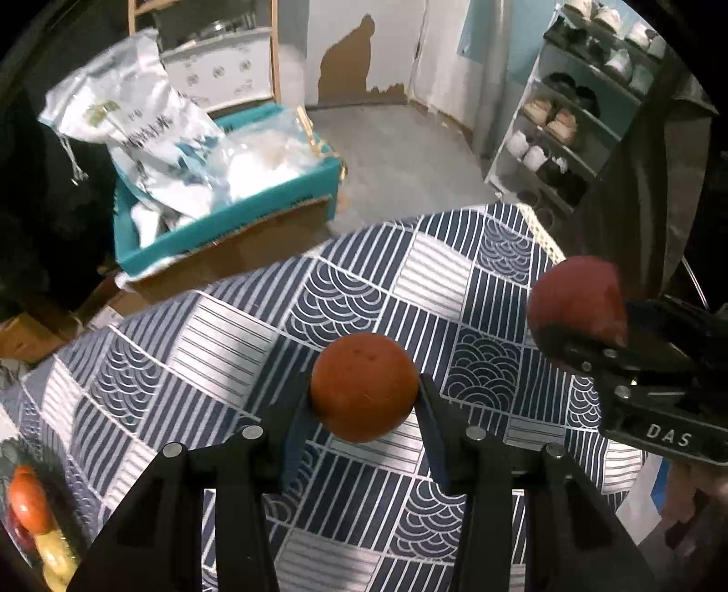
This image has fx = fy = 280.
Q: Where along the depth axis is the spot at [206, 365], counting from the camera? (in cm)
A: Approximately 20 cm.
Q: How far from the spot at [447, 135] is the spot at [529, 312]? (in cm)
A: About 145 cm apart.
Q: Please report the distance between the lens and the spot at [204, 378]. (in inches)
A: It's roughly 8 in from the lens.
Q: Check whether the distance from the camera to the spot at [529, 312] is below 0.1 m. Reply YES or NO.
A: NO
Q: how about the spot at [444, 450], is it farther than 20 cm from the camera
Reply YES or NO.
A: NO
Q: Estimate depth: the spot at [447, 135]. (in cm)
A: Somewhere near 121 cm.
